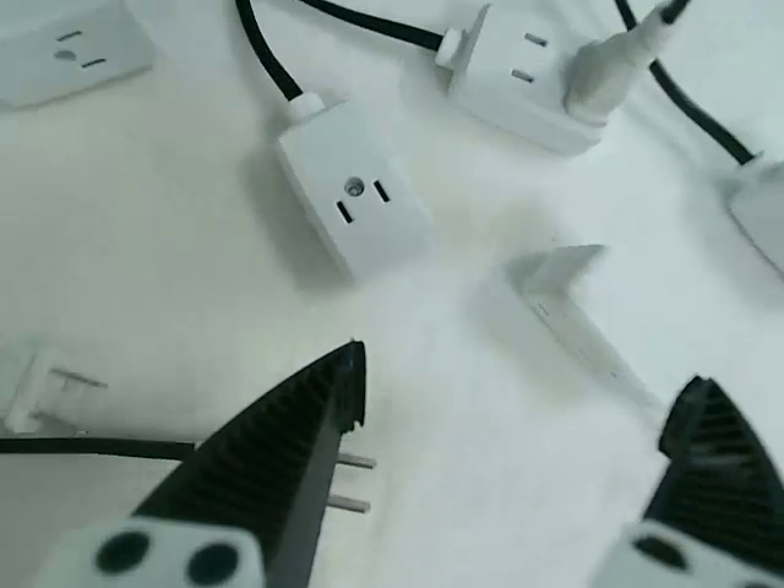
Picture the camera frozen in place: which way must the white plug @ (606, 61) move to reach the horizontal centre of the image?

left

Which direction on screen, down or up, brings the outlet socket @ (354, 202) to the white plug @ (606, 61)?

up

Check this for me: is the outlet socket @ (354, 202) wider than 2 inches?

no

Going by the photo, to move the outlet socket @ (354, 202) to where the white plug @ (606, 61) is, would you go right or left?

right

